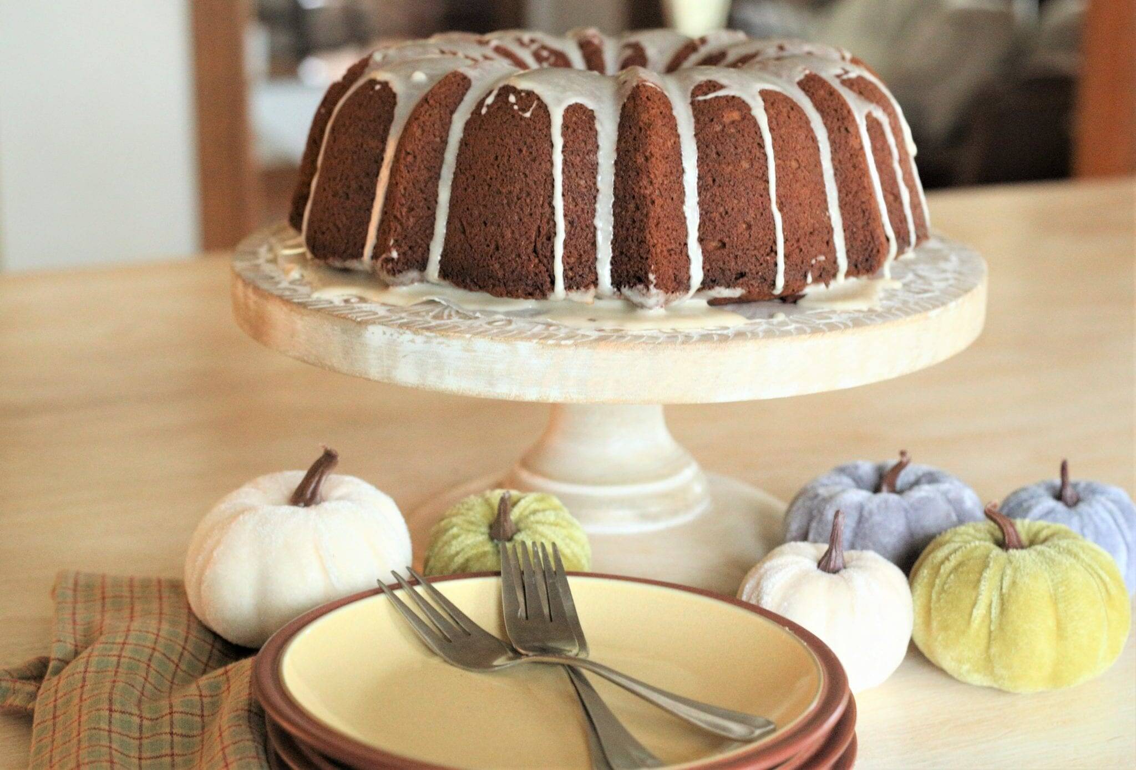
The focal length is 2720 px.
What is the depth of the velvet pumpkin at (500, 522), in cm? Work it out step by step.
Opposite edges: (425, 552), (590, 546)
Real span ~ 5.7 cm
Apparent span = sqrt((590 - 425)**2 + (552 - 546)**2) = 165 px
Distance from the camera = focal length * real span / apparent span = 2720 * 5.7 / 165 = 94.0 cm
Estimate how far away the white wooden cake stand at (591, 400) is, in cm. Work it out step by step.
Opposite edges: (235, 320), (980, 334)
Real span ~ 26.6 cm
Apparent span = sqrt((980 - 235)**2 + (334 - 320)**2) = 745 px
Distance from the camera = focal length * real span / apparent span = 2720 * 26.6 / 745 = 97.1 cm
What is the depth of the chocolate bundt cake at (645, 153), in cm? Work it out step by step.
Opposite edges: (292, 205), (927, 205)
Real span ~ 23.0 cm
Apparent span = 927 - 292 = 635 px
Distance from the camera = focal length * real span / apparent span = 2720 * 23.0 / 635 = 98.5 cm
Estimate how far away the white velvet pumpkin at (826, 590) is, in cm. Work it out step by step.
Opposite edges: (774, 548), (895, 669)
Real span ~ 5.8 cm
Apparent span = sqrt((895 - 774)**2 + (669 - 548)**2) = 171 px
Distance from the camera = focal length * real span / apparent span = 2720 * 5.8 / 171 = 92.3 cm
